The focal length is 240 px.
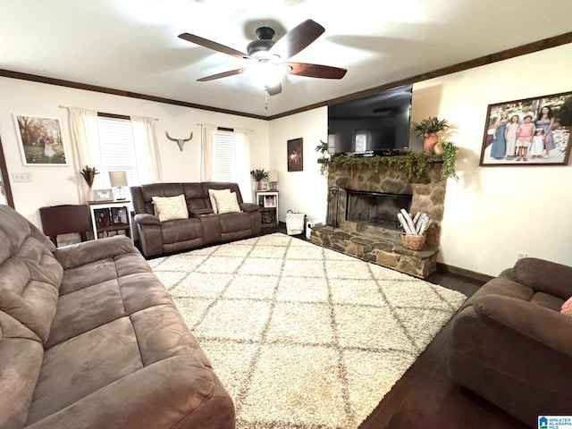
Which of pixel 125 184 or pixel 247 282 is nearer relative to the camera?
pixel 247 282

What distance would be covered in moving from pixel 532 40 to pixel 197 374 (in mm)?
3572

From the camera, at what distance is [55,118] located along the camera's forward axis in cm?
327

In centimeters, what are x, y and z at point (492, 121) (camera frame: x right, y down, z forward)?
(218, -98, 250)

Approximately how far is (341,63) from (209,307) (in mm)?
2936

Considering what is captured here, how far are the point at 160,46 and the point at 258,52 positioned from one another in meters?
1.07

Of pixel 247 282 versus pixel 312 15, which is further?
pixel 247 282

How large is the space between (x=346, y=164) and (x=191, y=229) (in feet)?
8.56

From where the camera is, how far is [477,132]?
2621 millimetres

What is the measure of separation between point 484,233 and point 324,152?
2.49m

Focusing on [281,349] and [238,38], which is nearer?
[281,349]

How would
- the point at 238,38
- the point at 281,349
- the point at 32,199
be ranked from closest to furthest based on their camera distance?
the point at 281,349 → the point at 238,38 → the point at 32,199

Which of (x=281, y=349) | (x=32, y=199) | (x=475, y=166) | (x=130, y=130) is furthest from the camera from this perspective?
(x=130, y=130)

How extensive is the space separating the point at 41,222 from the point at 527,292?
17.1 feet

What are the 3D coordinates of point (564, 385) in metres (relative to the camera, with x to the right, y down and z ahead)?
(1.18, 0.72, 1.00)

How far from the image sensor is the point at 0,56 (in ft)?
8.32

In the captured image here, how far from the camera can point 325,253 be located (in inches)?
139

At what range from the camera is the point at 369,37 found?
217 cm

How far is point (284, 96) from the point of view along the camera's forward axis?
3885 mm

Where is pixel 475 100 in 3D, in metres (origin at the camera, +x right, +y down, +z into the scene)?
(2.08, -1.26, 2.62)

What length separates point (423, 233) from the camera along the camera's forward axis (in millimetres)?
2893

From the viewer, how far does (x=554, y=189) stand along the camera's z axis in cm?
223

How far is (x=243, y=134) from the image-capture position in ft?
16.6
